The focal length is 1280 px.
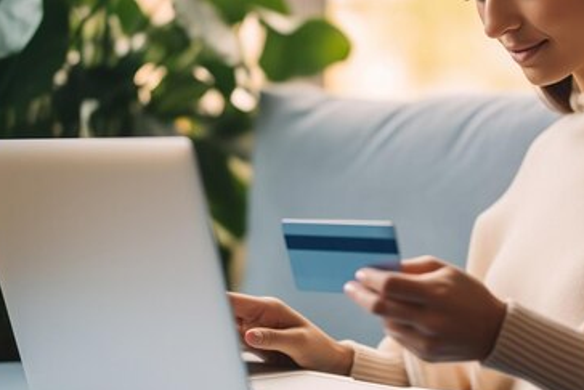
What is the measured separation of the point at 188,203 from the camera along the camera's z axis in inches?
33.4

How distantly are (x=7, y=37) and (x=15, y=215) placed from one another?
2.82 ft

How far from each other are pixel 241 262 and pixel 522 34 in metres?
1.21

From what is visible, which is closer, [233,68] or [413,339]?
[413,339]

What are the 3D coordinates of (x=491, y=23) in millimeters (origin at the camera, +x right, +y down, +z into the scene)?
(192, -165, 1223)

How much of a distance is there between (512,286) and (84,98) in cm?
101

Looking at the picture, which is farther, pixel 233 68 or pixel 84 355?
pixel 233 68

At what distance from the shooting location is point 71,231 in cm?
99

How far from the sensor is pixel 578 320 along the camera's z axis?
3.84ft

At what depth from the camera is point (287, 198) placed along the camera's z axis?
187 cm

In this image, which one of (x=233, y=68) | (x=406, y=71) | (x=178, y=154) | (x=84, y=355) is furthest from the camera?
(x=406, y=71)

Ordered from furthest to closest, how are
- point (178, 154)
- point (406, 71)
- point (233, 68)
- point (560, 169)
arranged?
point (406, 71)
point (233, 68)
point (560, 169)
point (178, 154)

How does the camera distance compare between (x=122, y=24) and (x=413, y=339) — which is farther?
(x=122, y=24)

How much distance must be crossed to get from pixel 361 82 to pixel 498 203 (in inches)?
49.0

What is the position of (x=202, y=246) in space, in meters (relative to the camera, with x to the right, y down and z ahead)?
(-0.06, 0.03, 0.84)

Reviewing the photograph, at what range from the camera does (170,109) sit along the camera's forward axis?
7.25 ft

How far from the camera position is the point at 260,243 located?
1.89 m

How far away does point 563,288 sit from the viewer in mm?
1197

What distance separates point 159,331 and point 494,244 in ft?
1.94

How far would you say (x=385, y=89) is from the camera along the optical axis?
2661 mm

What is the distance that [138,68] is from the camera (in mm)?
2138

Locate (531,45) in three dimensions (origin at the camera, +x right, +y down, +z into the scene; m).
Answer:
(0.23, -0.15, 1.24)

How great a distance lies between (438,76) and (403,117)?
87 centimetres
